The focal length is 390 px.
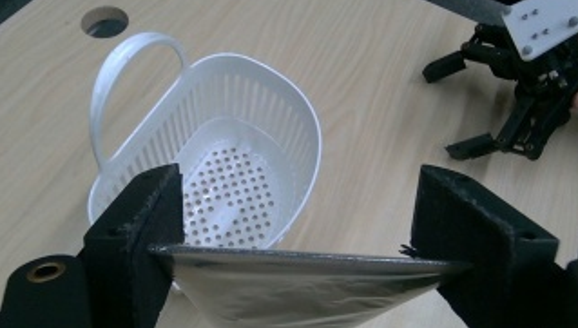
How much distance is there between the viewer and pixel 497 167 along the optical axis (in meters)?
0.397

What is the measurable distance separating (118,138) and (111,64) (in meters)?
0.170

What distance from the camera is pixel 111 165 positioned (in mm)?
227

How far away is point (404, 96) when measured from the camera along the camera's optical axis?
16.69 inches

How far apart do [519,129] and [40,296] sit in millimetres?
382

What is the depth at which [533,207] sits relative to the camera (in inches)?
15.00

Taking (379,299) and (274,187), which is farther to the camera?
(274,187)

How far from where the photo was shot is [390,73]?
1.435ft

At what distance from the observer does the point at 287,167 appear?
330mm

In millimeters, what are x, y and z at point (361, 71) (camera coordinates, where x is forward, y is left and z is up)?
(433, -78, 100)

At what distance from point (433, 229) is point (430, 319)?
0.256 m

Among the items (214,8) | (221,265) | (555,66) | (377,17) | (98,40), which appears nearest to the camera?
(221,265)

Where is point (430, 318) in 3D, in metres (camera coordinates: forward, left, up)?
(0.315, -0.111, -0.121)

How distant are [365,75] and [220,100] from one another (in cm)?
18.4

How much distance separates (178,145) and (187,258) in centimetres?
25.1

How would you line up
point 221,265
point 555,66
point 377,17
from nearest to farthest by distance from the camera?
1. point 221,265
2. point 555,66
3. point 377,17

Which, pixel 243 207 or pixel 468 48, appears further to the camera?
pixel 468 48

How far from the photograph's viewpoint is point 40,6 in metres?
0.409

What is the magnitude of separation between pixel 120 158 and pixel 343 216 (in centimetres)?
19.3

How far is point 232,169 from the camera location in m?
0.346

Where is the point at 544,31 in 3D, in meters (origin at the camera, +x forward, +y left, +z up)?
(0.307, -0.192, 0.100)

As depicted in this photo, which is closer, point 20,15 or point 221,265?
point 221,265

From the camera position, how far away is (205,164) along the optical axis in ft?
1.137
